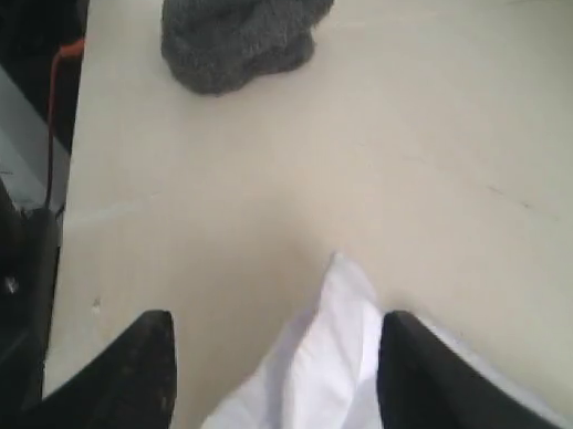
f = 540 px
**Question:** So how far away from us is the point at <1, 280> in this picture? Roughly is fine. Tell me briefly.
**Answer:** The camera is 0.36 m from the point at <1, 280>.

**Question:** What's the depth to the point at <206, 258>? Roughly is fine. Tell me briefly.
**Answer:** I'd estimate 0.39 m.

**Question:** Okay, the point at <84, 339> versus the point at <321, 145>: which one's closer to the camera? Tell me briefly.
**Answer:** the point at <84, 339>

